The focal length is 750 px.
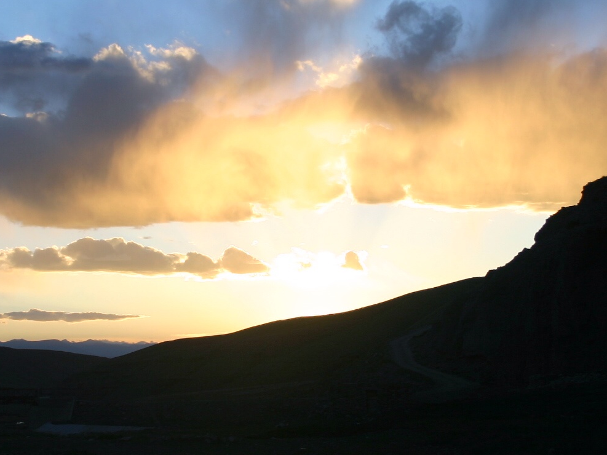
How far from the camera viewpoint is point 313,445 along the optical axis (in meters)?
55.5

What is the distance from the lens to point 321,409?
76.9 m

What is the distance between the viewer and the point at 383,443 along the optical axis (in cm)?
5389

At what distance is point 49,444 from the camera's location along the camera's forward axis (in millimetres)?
64892

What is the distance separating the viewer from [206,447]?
59.8 m

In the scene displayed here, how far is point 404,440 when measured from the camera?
2131 inches

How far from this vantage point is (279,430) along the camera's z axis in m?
66.4
